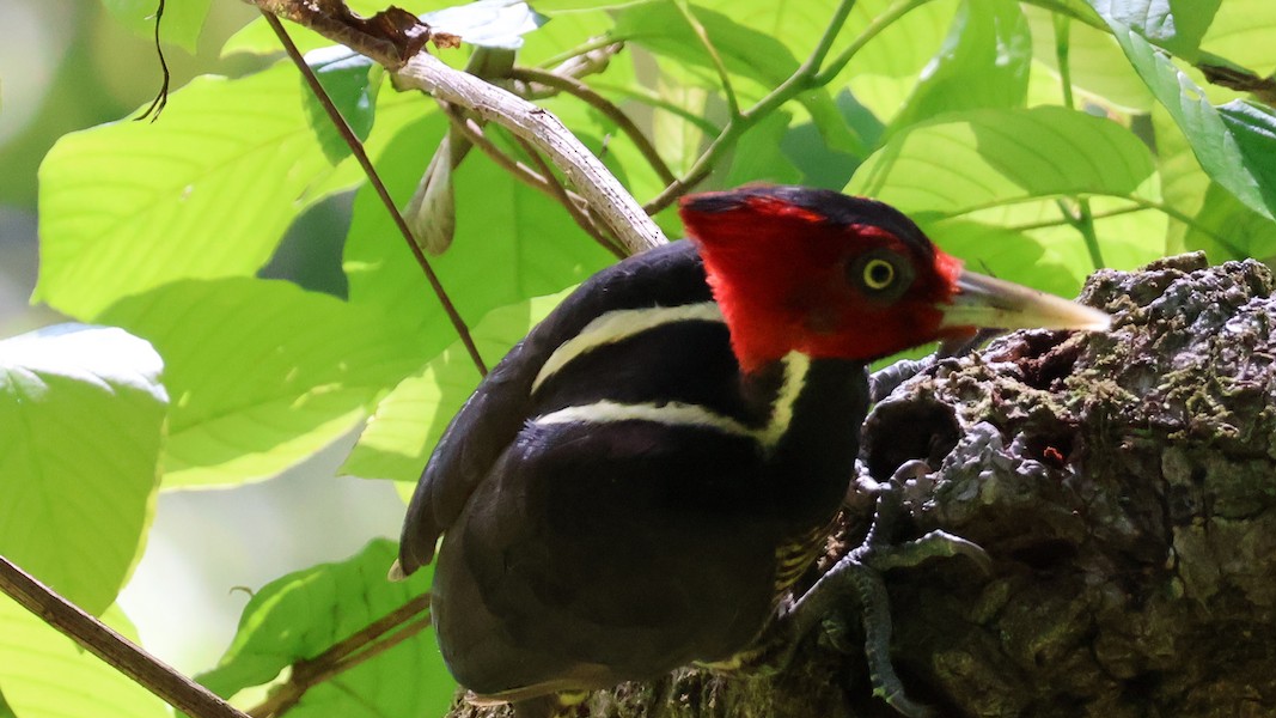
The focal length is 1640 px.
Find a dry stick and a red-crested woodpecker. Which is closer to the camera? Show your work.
Dry stick: at (379, 189), depth: about 73.1 cm
Red-crested woodpecker: at (679, 445), depth: about 50.6 cm
Comparison: 50.6 < 73.1
Closer: red-crested woodpecker
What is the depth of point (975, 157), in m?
0.642
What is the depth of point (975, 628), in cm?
50.4
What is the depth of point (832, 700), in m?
0.519
